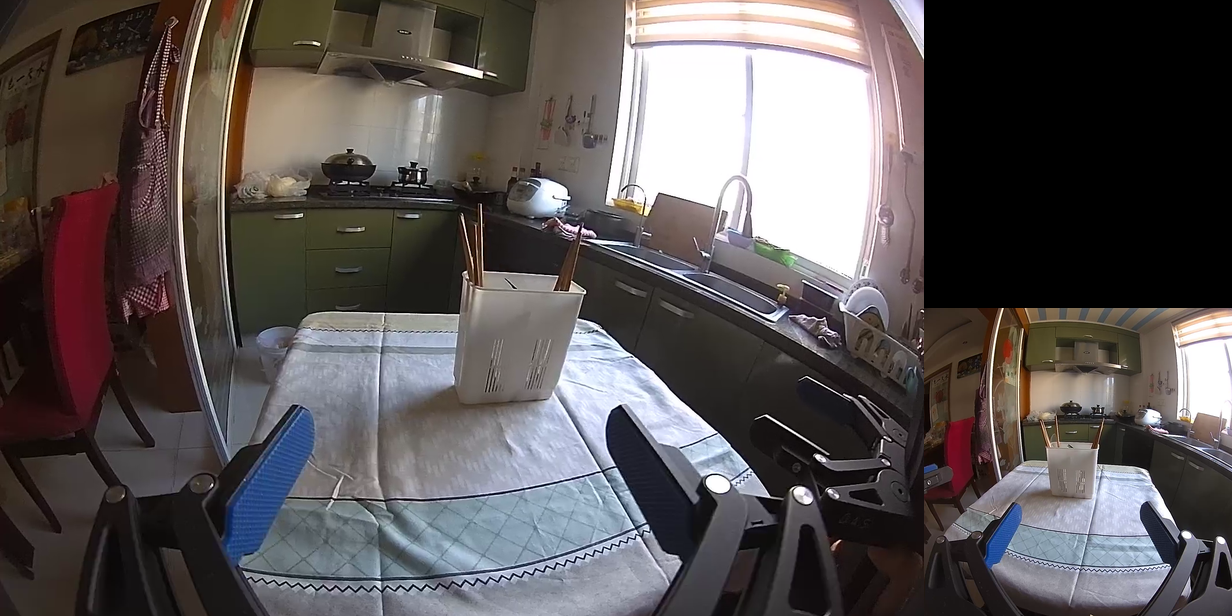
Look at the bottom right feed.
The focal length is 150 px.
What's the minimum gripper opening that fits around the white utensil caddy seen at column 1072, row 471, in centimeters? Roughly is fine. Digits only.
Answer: 14
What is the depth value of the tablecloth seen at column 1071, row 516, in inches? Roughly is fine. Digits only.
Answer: 14
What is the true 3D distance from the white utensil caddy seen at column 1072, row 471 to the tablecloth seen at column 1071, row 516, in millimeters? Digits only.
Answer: 123
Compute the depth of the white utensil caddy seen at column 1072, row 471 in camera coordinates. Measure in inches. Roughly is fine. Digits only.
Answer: 16
